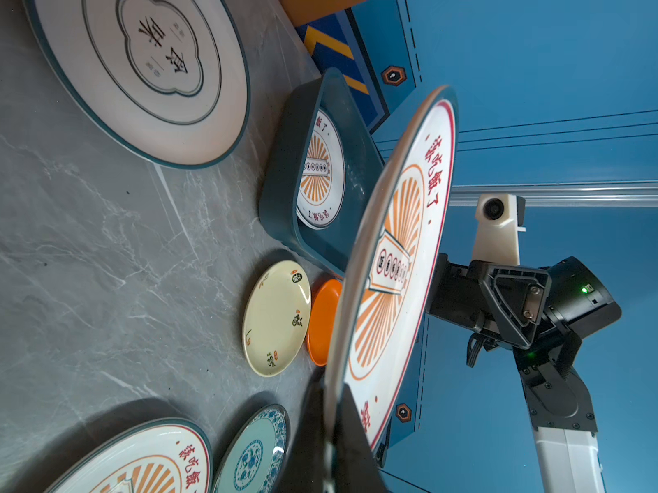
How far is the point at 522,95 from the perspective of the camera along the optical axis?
0.486 m

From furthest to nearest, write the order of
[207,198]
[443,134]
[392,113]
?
[392,113] → [207,198] → [443,134]

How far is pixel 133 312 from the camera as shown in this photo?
239mm

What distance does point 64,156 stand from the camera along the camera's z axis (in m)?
0.193

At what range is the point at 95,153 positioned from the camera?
0.682 ft

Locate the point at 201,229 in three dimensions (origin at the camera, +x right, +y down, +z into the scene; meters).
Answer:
(-0.135, -0.017, 0.294)

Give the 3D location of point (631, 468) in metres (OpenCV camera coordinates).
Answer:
(0.625, 0.428, 0.576)

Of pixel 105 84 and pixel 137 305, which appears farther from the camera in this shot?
pixel 137 305

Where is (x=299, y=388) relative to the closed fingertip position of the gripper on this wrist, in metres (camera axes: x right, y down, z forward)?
(-0.052, 0.182, 0.392)

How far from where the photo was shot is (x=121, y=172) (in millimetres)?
224

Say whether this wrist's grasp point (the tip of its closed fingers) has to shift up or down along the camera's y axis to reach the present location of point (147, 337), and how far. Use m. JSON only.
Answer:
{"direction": "down", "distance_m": 0.027}

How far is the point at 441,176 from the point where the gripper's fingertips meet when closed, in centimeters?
11.9

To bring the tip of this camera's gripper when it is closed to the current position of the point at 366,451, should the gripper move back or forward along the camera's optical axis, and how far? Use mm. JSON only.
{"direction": "back", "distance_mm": 30}

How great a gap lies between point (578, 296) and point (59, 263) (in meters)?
0.461

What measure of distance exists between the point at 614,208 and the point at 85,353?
3.377 feet

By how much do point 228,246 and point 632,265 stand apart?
2.927 feet

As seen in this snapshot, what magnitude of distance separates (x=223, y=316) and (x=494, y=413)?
2.395 feet

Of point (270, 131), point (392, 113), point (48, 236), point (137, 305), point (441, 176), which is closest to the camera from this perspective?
point (441, 176)

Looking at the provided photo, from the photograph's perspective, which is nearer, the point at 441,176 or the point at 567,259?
the point at 441,176

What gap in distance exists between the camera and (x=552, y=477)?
30.7cm

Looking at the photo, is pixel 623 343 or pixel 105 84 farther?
pixel 623 343

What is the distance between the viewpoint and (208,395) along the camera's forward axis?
1.033ft

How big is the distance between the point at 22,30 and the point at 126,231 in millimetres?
131

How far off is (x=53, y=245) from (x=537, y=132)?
75.6cm

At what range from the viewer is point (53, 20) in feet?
0.575

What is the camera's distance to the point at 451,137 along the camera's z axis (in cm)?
13.9

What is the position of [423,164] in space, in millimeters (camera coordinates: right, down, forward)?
(42, -35, 123)
